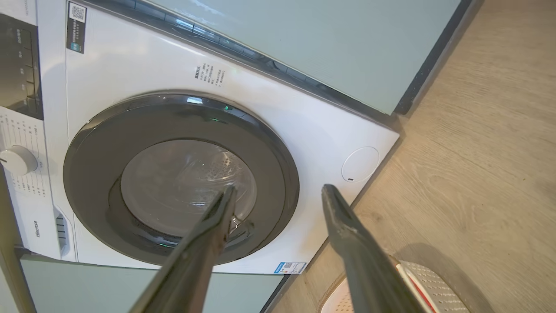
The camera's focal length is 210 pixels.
The estimated depth of the door near x=87, y=174 from the camera is 411 mm.
From the viewpoint of this photo, the dark QR sticker near x=77, y=27 is 324 mm away.
Going straight from point x=143, y=16 to the dark QR sticker near x=77, y=27 covers 102 mm.
The distance between the lens and point x=458, y=270 is 396 mm.
Given point x=143, y=16 and point x=306, y=188, the farther one from the lens is point x=306, y=188.
From the look of it, point x=277, y=88 is 435 mm from the camera.
The camera sees point x=283, y=239 at a depth of 657 mm.
